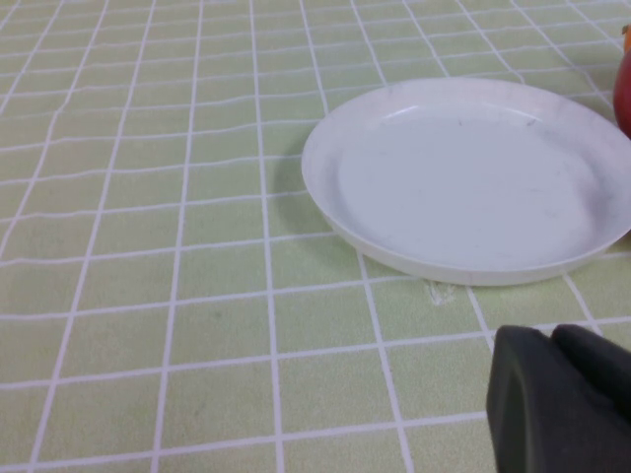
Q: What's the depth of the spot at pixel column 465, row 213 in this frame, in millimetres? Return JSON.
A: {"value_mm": 328}
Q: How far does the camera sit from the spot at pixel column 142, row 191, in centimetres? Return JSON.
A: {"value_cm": 36.6}
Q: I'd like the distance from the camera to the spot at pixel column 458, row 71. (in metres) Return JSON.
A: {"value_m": 0.451}
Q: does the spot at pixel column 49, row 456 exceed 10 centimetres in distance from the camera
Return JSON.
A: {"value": true}
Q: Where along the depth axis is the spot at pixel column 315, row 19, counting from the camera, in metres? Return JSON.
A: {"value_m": 0.541}
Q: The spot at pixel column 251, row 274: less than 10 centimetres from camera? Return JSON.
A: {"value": false}
